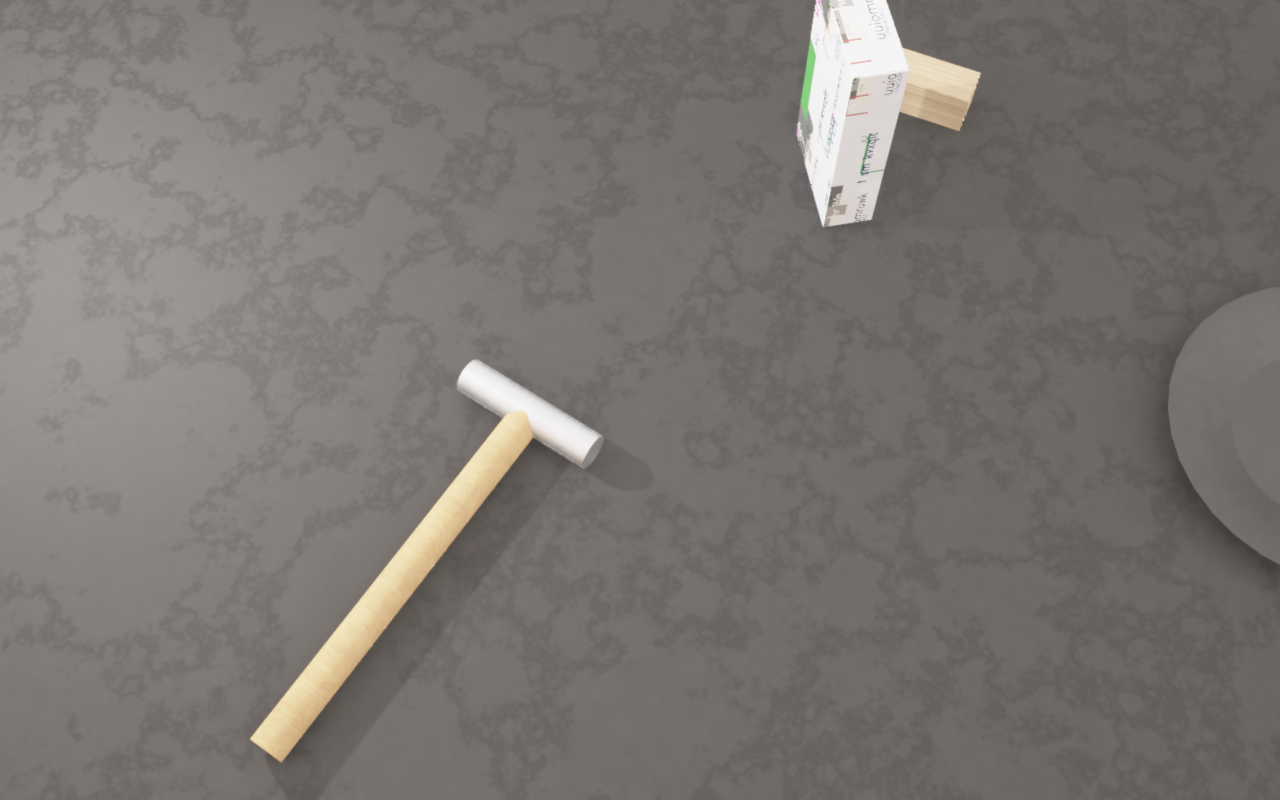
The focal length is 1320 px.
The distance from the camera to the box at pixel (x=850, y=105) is 89 cm.
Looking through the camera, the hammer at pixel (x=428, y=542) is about 89 cm away.
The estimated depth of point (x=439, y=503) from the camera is 90 cm.
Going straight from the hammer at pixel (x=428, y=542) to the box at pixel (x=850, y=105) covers 41 cm.
